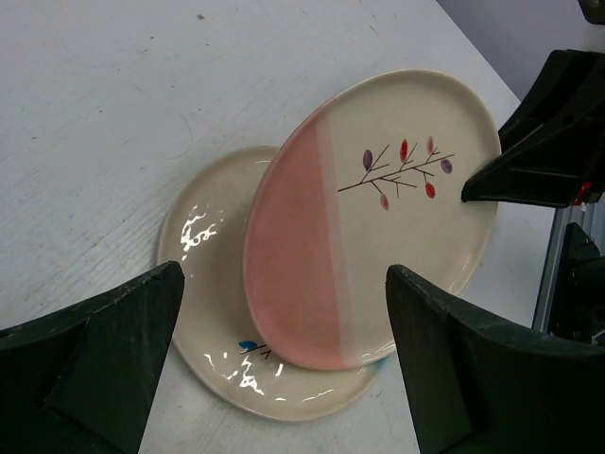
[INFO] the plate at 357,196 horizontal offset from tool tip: Right 4.3 centimetres.
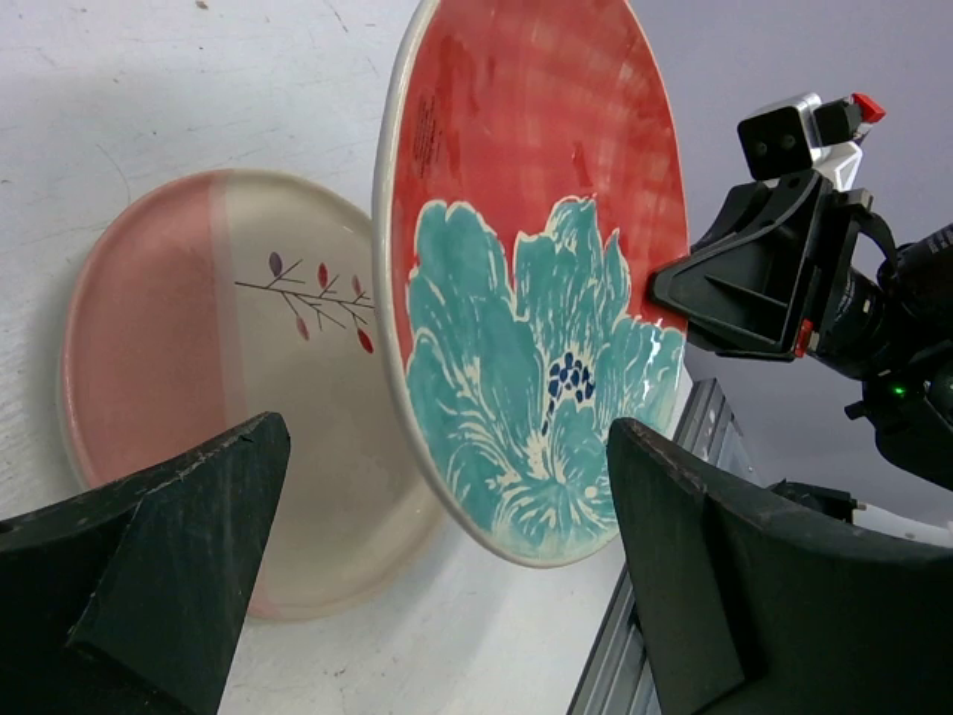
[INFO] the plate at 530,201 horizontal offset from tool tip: Right 2.8 centimetres.
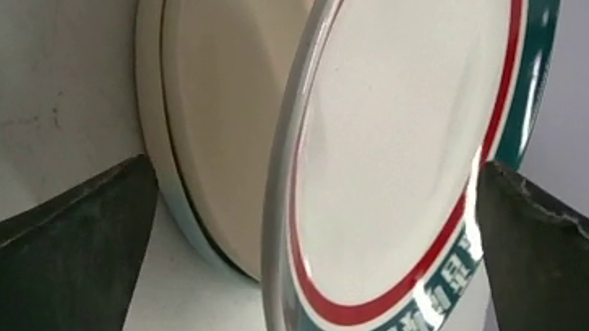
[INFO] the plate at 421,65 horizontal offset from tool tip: Right 3.5 centimetres.
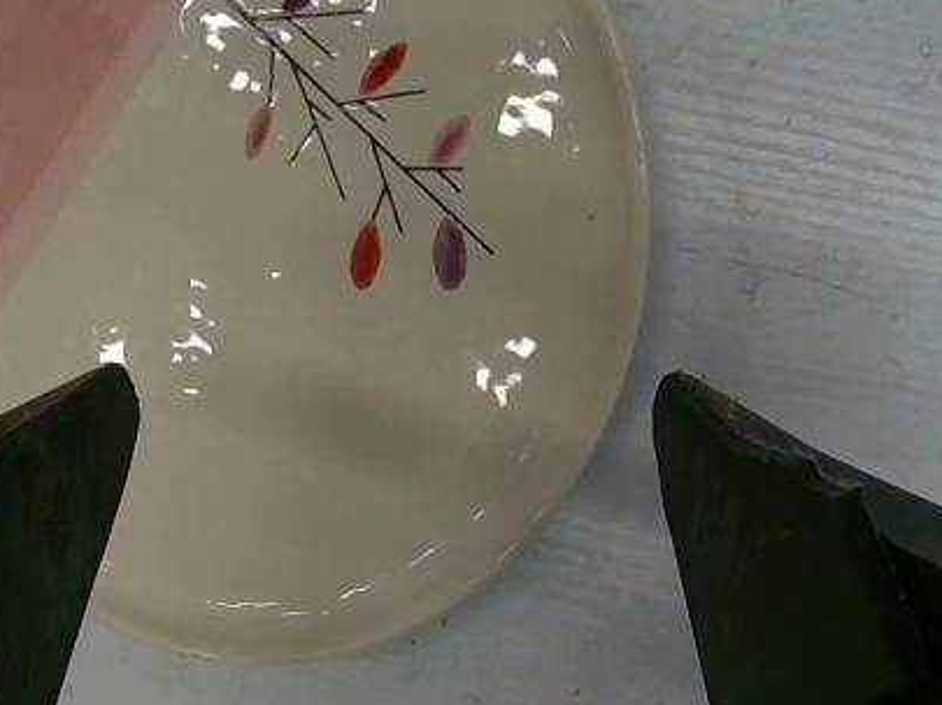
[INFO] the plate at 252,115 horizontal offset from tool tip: Left 3.6 centimetres.
